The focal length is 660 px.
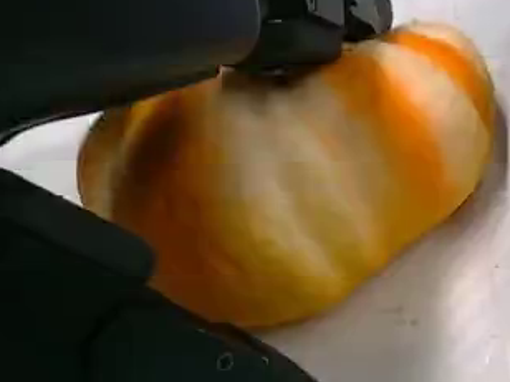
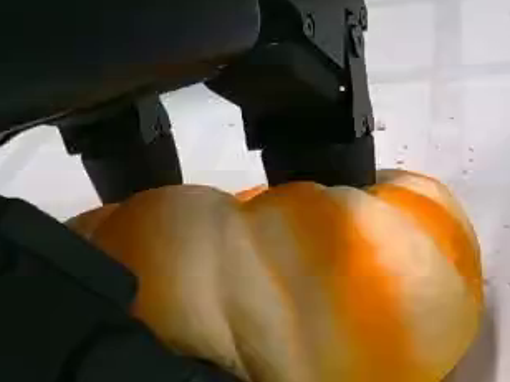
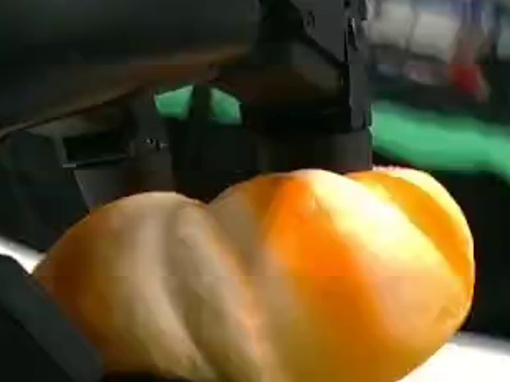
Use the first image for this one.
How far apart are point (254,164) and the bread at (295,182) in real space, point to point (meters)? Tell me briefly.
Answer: Around 0.009 meters, point to point.
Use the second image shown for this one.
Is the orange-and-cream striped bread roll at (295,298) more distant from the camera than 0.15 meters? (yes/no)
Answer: no
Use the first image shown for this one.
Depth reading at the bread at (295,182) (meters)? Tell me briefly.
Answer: That's 0.136 meters.
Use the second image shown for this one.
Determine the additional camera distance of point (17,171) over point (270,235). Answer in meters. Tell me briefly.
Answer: 0.160 meters behind.
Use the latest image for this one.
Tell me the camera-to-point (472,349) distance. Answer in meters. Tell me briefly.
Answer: About 0.488 meters from the camera.
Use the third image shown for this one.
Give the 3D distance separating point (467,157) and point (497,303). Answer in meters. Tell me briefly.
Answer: 0.167 meters or so.
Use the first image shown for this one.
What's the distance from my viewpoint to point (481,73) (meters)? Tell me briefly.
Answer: Depth: 0.157 meters.
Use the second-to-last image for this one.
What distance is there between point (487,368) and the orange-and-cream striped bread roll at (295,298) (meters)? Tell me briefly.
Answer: Approximately 0.057 meters.
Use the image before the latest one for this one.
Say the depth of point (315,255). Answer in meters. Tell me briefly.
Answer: About 0.121 meters from the camera.
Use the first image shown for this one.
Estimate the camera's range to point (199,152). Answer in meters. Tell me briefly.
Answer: 0.135 meters from the camera.
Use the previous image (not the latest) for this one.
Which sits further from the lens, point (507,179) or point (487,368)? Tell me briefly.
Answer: Point (507,179) is farther.
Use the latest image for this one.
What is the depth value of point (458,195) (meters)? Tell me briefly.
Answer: It's about 0.709 meters away.
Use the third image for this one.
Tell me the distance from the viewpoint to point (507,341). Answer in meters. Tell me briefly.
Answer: About 0.710 meters from the camera.
